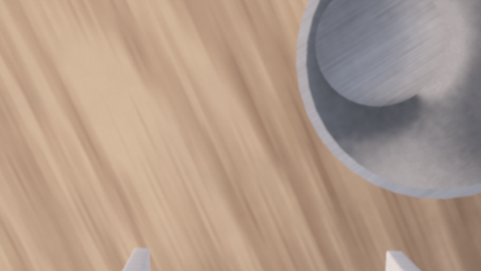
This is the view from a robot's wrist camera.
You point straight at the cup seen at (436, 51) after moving 8.1 cm right and 5.7 cm up.
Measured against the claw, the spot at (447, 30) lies right.
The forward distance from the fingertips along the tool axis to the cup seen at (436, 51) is 8.5 cm.
